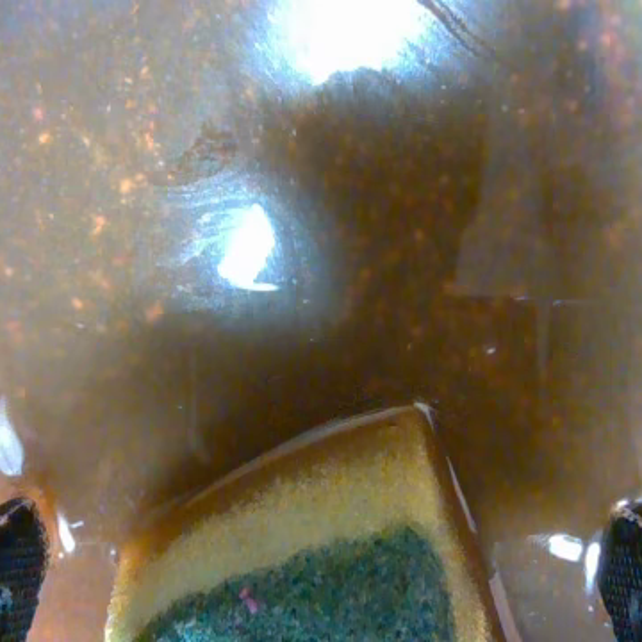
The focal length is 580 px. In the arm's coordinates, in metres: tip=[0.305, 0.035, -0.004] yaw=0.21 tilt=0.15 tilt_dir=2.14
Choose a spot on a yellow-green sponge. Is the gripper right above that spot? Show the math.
Yellow-green sponge: at (288, 525)
Where the gripper would land: (318, 531)
Gap right in the image ≈ -0.004 m
Gap up in the image ≈ 0.009 m
Image right, in the arm's axes = (cos(yaw), sin(yaw)) = (cos(0.21), sin(0.21)) = (0.978, 0.208)
Image up, in the arm's axes = (-sin(yaw), cos(yaw)) = (-0.208, 0.978)
Move = gap right × image right + gap up × image up = -0.004 × (0.978, 0.208) + 0.009 × (-0.208, 0.978) = (-0.006, 0.008) m
Target = tip + move = (0.305, 0.035) + (-0.006, 0.008) = (0.299, 0.043) m
Length of the move = √((-0.006)² + 0.008²) = 0.010 m
Lined up (within 0.02 m)? 0.010 < 0.02, so yes
